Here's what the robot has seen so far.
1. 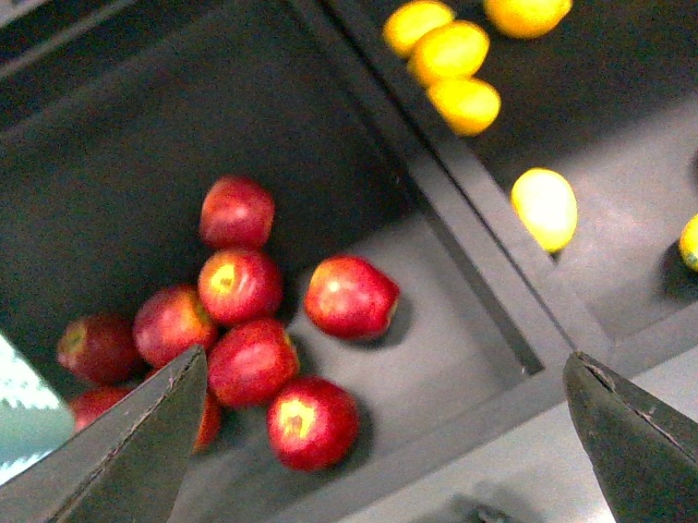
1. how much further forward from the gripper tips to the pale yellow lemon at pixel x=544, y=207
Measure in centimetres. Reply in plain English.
The pale yellow lemon at pixel x=544, y=207: 27.6 cm.
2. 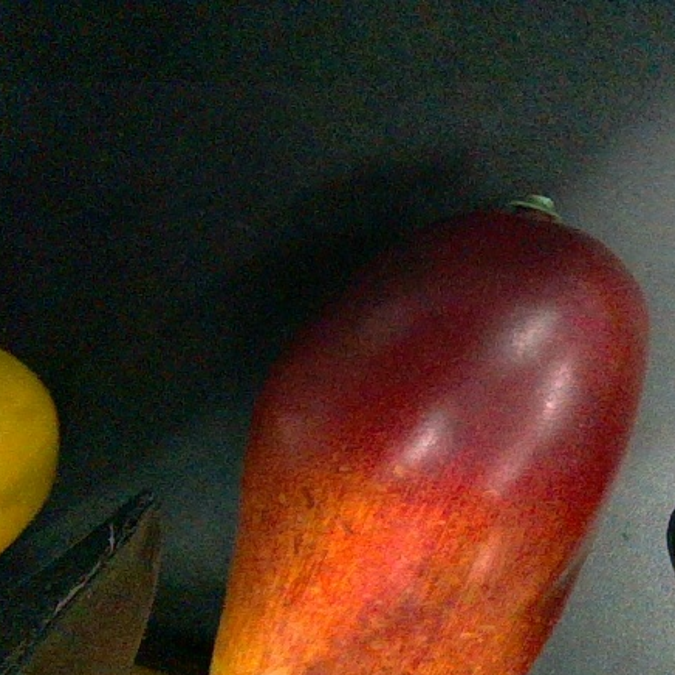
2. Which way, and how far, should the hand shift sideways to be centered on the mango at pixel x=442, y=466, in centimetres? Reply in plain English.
My estimate is 0.3 cm right.
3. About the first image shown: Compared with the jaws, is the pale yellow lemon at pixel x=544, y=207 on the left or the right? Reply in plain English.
Pretty sure it's right.
